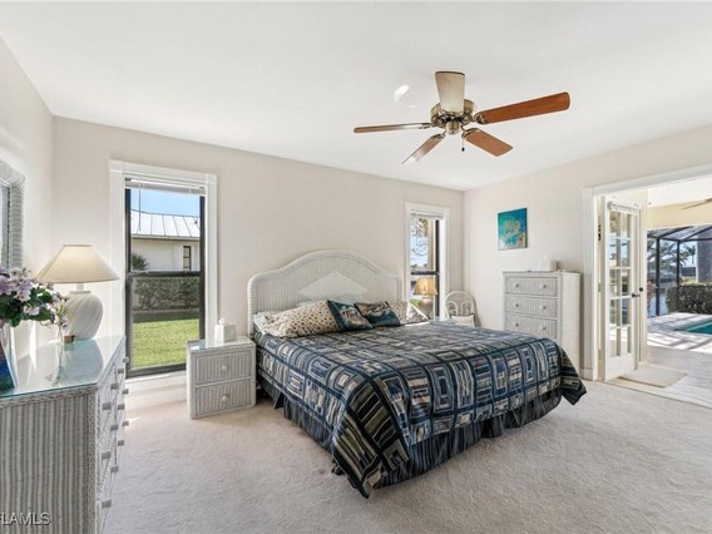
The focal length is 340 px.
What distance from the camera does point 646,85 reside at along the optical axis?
7.91 ft

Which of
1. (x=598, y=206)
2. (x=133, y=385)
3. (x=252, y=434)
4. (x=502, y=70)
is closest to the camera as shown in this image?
(x=502, y=70)

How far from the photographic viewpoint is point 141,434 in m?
2.74

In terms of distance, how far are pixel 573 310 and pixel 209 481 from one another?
3948 mm

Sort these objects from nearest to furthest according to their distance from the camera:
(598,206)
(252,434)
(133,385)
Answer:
(252,434)
(133,385)
(598,206)

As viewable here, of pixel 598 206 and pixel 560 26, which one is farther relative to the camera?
pixel 598 206

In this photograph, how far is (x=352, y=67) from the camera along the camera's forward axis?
2218mm

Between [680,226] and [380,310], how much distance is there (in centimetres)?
711

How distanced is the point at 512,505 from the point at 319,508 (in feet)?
3.49

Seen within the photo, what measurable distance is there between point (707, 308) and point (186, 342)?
11585 millimetres

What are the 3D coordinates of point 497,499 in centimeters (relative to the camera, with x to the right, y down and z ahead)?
(80, 131, 193)

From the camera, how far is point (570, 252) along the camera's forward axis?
416 centimetres

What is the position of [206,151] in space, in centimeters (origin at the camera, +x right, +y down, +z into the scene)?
(-155, -120, 361)

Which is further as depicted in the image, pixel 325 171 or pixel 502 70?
pixel 325 171

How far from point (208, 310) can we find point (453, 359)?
8.25ft

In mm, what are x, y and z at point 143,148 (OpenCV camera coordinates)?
(-2013, -1126, 3329)

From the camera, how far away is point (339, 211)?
441 cm

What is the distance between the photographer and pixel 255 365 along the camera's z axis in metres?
3.26

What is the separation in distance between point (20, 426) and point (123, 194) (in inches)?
96.6

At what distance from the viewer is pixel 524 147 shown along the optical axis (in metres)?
3.62

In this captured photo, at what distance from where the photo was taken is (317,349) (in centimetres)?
277

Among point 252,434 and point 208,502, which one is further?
point 252,434

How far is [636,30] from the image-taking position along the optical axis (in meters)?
1.85
